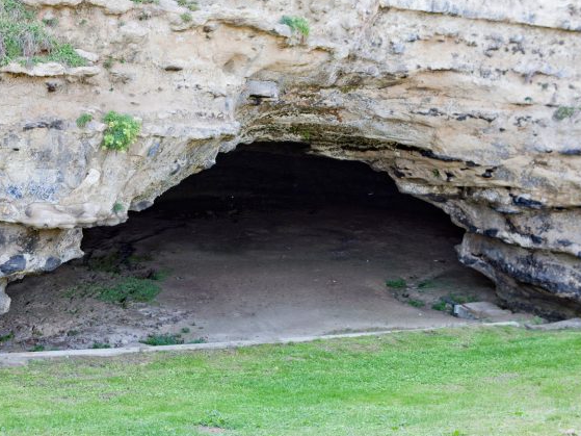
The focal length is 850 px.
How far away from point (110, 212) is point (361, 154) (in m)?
6.93

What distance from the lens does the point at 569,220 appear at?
18534mm

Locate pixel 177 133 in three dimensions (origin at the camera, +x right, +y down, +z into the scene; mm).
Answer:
(-1942, -1443, 14579)

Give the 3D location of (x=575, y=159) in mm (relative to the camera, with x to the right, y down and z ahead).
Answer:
(5849, -1195, 17529)

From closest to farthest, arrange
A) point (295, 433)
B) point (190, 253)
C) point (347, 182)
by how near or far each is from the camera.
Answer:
point (295, 433), point (190, 253), point (347, 182)

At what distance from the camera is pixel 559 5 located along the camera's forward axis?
16.8 m

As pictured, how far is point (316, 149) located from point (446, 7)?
483 centimetres

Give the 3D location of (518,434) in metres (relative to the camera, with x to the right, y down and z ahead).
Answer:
(2.77, 2.63, 10.34)

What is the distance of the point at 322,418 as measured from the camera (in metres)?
11.7

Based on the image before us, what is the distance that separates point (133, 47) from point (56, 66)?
1.47 meters

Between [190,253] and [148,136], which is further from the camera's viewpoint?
[190,253]

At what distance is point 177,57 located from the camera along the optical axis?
48.0ft

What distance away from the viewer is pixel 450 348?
645 inches

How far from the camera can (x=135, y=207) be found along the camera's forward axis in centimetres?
1587

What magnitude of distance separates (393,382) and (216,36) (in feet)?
21.7

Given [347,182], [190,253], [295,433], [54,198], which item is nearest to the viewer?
[295,433]

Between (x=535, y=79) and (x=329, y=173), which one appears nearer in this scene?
(x=535, y=79)

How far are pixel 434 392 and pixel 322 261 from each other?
10.00m

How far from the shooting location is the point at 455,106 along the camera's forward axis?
17.4 metres

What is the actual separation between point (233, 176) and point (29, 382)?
16.0 metres

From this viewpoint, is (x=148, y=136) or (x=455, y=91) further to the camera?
(x=455, y=91)

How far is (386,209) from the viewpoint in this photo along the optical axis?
28.1 m

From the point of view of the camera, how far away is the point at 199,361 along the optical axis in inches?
598
